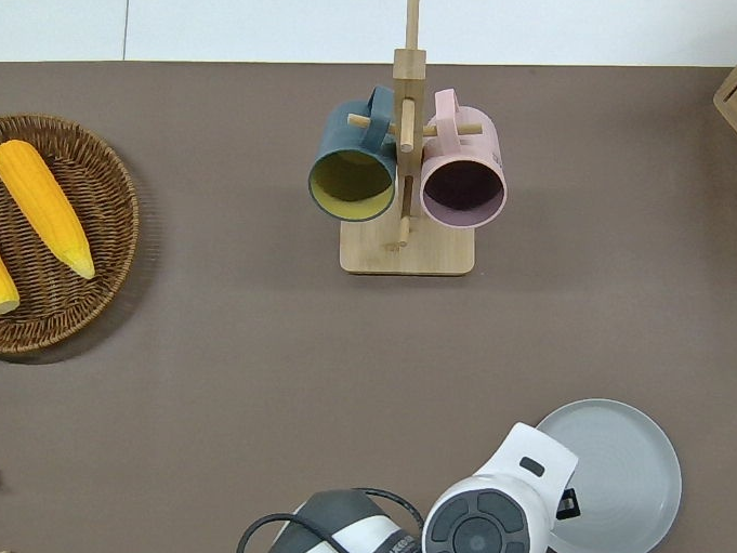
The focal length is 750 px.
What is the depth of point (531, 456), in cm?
63.8
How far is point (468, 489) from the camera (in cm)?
50.8
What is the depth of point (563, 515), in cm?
73.3
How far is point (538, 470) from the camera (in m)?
0.63
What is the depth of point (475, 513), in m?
0.49
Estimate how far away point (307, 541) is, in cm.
53.7
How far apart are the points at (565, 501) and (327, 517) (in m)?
0.27
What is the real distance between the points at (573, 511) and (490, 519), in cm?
25.0
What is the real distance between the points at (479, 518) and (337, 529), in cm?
11.4
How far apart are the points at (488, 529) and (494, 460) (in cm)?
15.3
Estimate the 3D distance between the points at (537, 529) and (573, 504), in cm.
22.6
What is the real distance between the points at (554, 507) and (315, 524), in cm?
20.2
